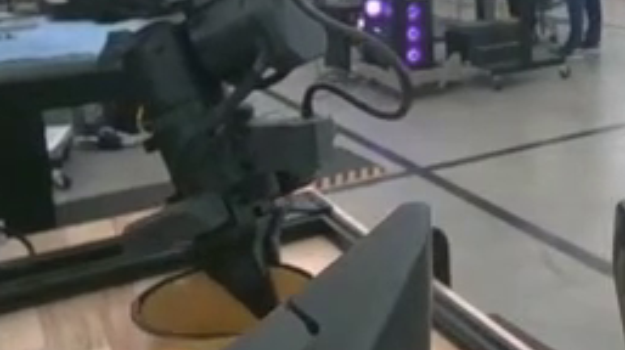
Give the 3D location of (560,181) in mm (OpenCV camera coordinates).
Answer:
(1125, 32, 3479)

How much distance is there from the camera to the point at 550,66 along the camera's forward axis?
212.50 inches

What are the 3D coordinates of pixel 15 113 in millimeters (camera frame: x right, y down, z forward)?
(-367, -82, 1069)

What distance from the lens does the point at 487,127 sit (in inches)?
169.92

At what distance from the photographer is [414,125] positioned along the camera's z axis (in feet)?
14.649

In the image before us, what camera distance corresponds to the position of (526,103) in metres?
4.685

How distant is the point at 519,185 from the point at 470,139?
69.4 cm

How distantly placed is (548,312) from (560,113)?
2283mm

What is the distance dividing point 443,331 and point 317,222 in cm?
24.8

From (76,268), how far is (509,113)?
4019 mm

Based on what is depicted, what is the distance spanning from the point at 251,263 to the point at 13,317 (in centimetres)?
29.0

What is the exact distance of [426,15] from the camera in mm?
5023

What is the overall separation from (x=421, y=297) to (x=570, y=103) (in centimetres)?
480.4

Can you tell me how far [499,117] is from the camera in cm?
445.1

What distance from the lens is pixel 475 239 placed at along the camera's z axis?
2.985 meters

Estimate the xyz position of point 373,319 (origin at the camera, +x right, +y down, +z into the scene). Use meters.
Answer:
(0.006, 0.013, 0.072)

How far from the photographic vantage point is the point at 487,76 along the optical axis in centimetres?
521.5

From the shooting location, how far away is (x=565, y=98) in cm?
474.1
